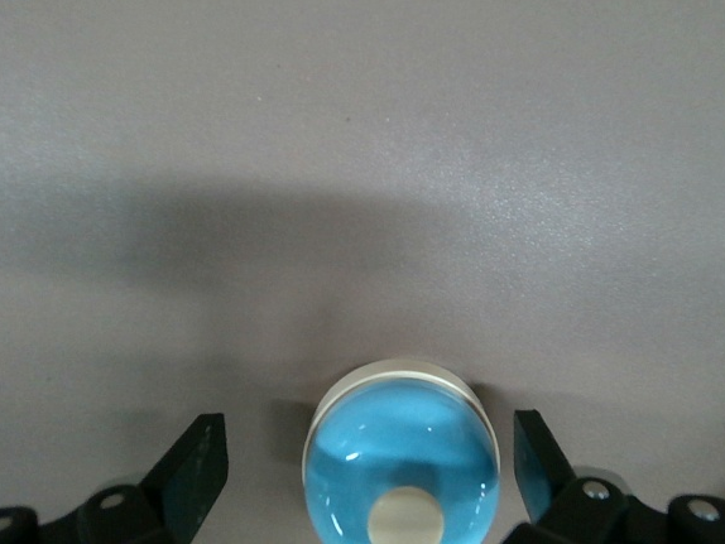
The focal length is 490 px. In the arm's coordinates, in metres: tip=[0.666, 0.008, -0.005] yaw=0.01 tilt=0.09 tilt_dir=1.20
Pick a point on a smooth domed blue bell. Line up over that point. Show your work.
Smooth domed blue bell: pixel (402, 466)
Going straight down, the gripper lands at: (369, 420)
Error right in the picture ≈ 0.010 m
Error up in the picture ≈ 0.000 m
Picture right, in the arm's axes = (cos(yaw), sin(yaw)) = (cos(0.01), sin(0.01)) = (1.000, 0.010)
Picture up, in the arm's axes = (-sin(yaw), cos(yaw)) = (-0.010, 1.000)
Move = error right · picture right + error up · picture up = 0.010 · (1.000, 0.010) + 0.000 · (-0.010, 1.000) = (0.010, 0.000) m
Goal = tip + move = (0.666, 0.008) + (0.010, 0.000) = (0.676, 0.008) m
Length of the move = √(0.010² + 0.000²) = 0.010 m
Already lined up (within 0.02 m)? 0.010 < 0.02, so yes
